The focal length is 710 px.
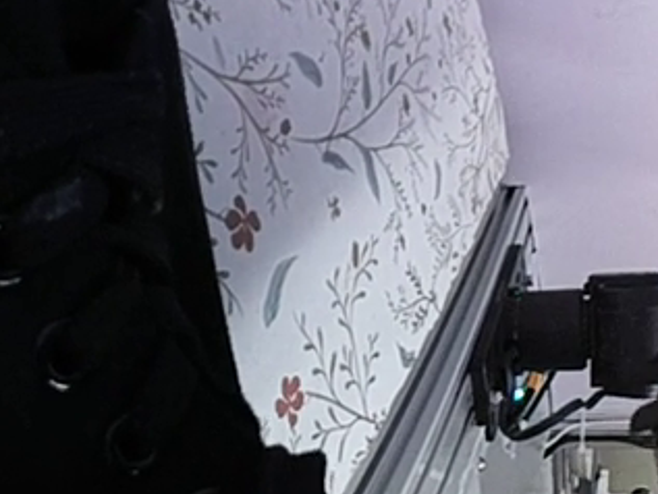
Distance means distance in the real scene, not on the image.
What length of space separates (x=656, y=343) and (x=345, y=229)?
0.283 metres

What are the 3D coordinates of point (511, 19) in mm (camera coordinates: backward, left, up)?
(-639, -178, 213)

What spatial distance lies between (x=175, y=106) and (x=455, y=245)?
0.336 metres

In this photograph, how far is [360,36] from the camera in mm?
324

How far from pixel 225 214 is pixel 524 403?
1.362 feet

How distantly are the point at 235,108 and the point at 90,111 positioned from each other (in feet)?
0.418

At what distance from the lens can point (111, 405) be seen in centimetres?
9.2

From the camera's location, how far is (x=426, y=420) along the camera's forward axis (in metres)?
0.368

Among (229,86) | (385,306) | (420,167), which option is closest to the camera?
(229,86)

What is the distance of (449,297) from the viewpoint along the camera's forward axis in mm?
420

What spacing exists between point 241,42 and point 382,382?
165 mm

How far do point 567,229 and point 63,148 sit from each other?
2.304ft

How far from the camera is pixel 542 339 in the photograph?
1.675 feet

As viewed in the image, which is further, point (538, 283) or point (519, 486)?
point (538, 283)

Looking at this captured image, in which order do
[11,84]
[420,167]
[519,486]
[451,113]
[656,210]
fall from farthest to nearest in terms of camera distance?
[656,210] → [519,486] → [451,113] → [420,167] → [11,84]

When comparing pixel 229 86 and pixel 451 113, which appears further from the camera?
pixel 451 113

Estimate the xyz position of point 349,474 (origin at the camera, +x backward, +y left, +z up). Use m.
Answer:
(-0.277, -0.010, -0.091)

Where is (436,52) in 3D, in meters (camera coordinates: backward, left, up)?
(-0.450, -0.073, 0.125)

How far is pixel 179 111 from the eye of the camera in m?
0.132

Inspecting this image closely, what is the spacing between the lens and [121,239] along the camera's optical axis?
9.7 cm

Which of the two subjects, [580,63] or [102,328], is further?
[580,63]

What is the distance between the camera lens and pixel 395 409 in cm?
32.8

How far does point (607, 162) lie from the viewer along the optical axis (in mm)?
682
